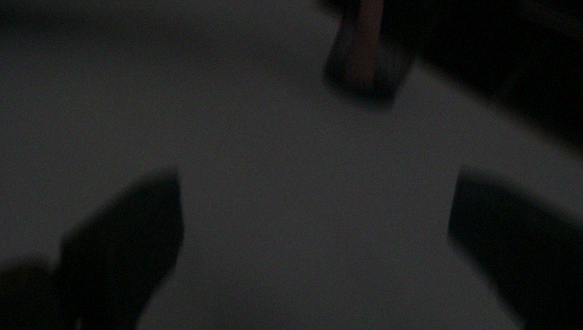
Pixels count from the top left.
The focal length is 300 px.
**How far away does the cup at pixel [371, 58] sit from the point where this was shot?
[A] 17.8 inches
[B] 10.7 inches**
[B]

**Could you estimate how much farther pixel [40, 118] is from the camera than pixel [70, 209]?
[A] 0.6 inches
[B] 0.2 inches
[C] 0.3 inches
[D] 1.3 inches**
[D]

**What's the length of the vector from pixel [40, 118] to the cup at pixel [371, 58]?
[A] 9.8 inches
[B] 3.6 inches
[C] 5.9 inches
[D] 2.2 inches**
[A]

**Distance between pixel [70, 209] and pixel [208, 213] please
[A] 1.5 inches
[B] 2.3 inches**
[B]

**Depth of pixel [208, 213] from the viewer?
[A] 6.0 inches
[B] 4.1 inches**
[A]

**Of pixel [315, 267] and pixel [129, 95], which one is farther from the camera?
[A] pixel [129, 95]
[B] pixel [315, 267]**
[A]

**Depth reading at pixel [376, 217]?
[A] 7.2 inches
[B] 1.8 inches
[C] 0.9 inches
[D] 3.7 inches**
[A]

